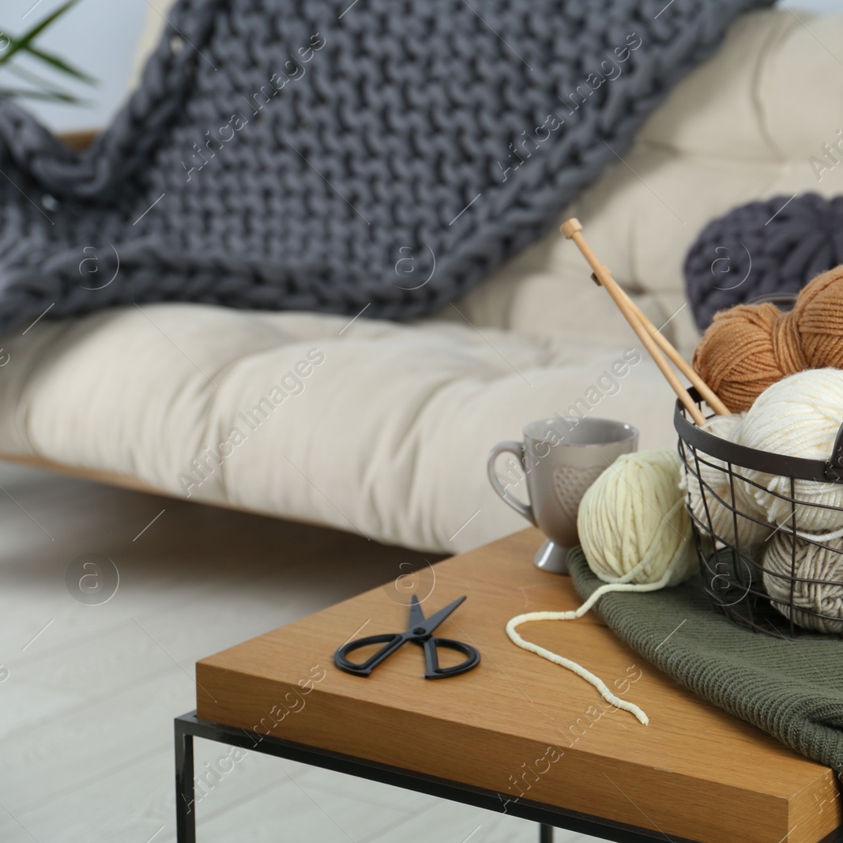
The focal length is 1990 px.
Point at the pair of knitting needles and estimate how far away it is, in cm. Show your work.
Position in the image: (648, 331)
Edge pixels: (564, 223), (718, 415)
Span in pixels = sqrt((718 - 564)**2 + (415 - 223)**2) = 246 px
Real span ~ 18.1 cm
Depth = focal length * real span / span in pixels = 1990 * 18.1 / 246 = 146.4 cm
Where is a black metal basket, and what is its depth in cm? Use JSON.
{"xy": [826, 564], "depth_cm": 136.9}
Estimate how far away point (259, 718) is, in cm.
138.5
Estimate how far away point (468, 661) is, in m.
1.405
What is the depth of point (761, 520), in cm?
139.7
